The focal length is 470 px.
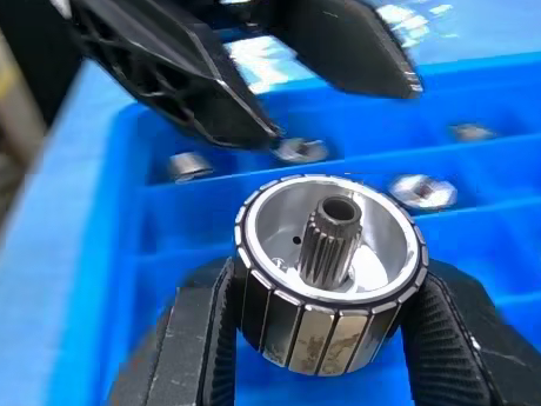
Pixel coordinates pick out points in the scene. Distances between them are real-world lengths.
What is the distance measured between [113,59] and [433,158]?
16.9cm

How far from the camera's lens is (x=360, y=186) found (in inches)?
3.81

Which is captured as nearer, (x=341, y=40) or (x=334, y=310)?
(x=334, y=310)

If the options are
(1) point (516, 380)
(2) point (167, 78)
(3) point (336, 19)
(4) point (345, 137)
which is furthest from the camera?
(4) point (345, 137)

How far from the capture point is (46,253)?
0.764ft

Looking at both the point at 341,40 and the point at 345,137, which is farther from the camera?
the point at 345,137

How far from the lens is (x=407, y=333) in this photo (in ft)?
0.283

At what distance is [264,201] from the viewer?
91mm

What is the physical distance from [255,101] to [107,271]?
95mm

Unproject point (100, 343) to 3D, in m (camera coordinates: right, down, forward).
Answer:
(-0.053, 0.044, 0.141)

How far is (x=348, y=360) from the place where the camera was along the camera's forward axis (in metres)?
0.084

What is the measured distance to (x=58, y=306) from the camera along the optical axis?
20.5cm

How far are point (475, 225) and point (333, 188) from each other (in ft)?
0.441

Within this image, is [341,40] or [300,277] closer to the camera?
[300,277]

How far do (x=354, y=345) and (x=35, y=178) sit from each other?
266 millimetres

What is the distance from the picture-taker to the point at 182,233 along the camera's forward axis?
22.4cm

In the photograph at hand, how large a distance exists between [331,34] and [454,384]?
0.374ft

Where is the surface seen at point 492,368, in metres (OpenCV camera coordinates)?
(0.030, 0.022, 0.061)

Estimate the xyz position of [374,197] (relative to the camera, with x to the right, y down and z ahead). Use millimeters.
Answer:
(21, -1, 94)

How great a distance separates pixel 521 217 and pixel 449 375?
0.165 m

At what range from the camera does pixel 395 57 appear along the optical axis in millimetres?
133

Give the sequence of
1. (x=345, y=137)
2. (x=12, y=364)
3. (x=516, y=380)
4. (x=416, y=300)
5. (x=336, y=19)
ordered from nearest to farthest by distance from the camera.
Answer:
(x=516, y=380)
(x=416, y=300)
(x=336, y=19)
(x=12, y=364)
(x=345, y=137)

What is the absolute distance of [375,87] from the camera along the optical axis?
0.142m
